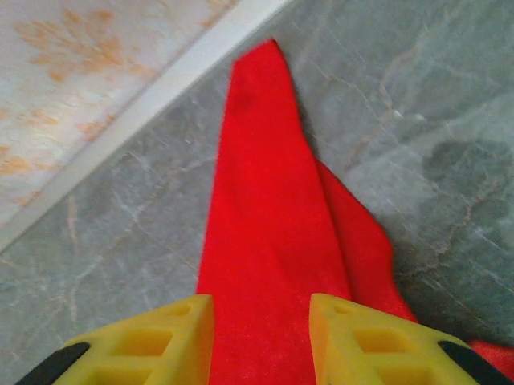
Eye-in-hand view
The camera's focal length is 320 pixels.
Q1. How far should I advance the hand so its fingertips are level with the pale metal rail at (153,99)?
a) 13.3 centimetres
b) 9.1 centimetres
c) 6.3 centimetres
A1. a) 13.3 centimetres

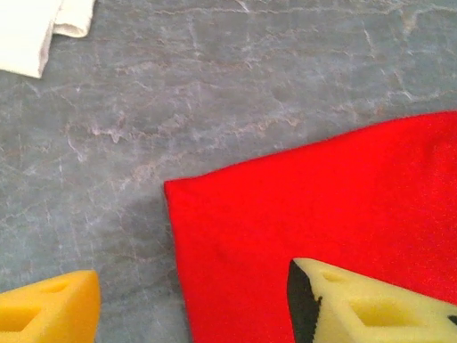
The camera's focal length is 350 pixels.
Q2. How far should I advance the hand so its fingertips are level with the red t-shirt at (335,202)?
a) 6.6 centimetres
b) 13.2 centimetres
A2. b) 13.2 centimetres

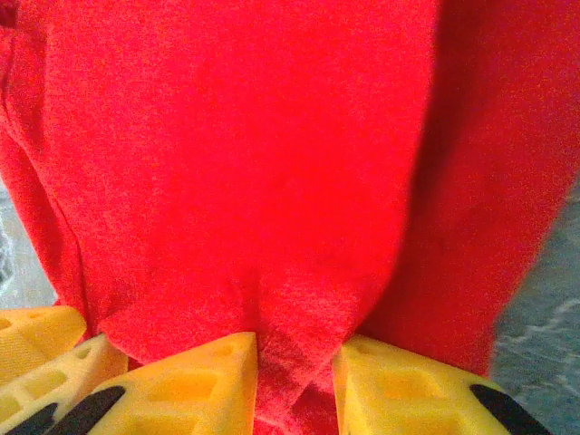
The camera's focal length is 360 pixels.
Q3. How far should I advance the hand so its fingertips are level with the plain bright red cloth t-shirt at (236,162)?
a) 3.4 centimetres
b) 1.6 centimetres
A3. a) 3.4 centimetres

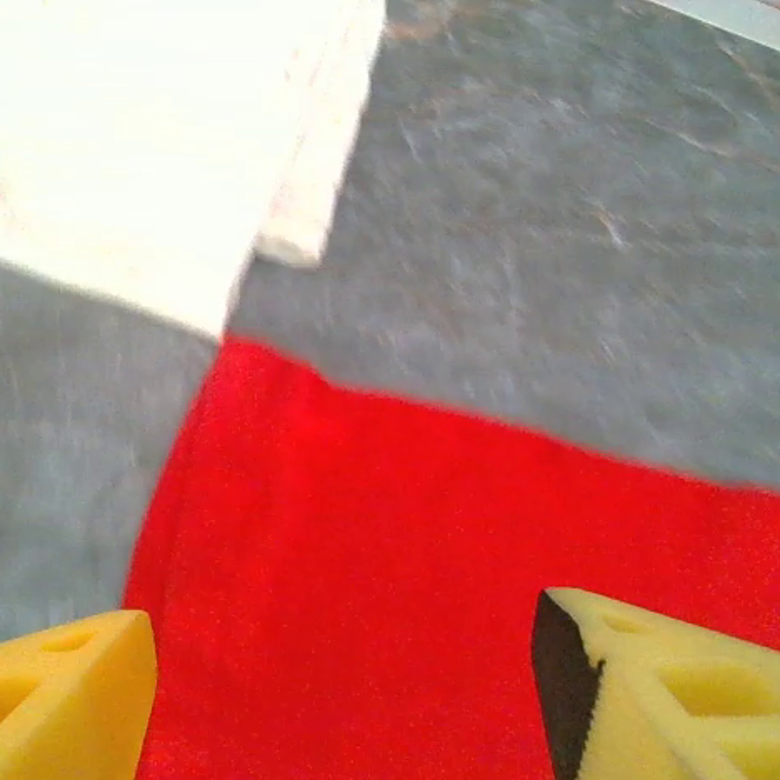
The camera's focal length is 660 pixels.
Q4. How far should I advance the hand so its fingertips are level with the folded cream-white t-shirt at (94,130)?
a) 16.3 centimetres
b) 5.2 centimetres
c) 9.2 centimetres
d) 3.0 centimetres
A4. a) 16.3 centimetres

